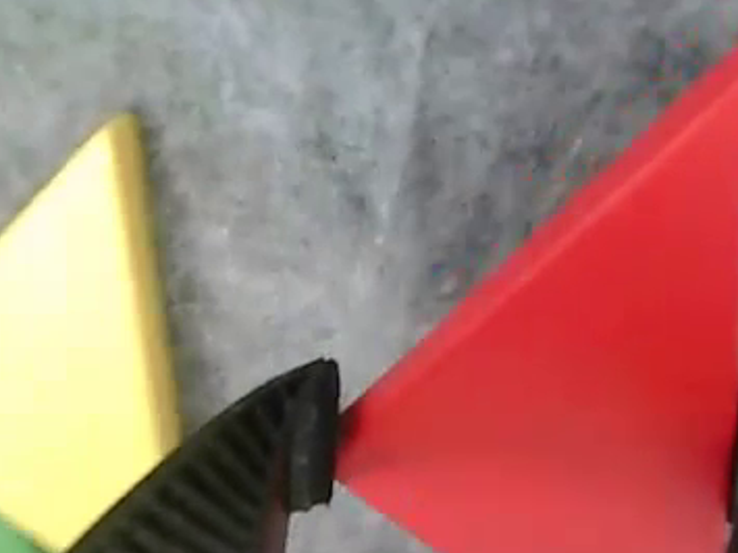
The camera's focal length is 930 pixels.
Depth estimate for the spot at pixel (472, 539), please.
12.6 cm.
How far from the camera would you say the spot at pixel (219, 487) is?
10.2 cm.
Camera-to-spot at pixel (633, 271) range?
10.1 cm.
How do the spot at pixel (383, 404) and the spot at pixel (308, 246) compare, which is closer to the camera?
The spot at pixel (383, 404).
How far is the spot at pixel (167, 267) from where the picture was taken?
14.6 cm.
How far is the spot at pixel (198, 55) from where the picture was taken?
12.8 cm.
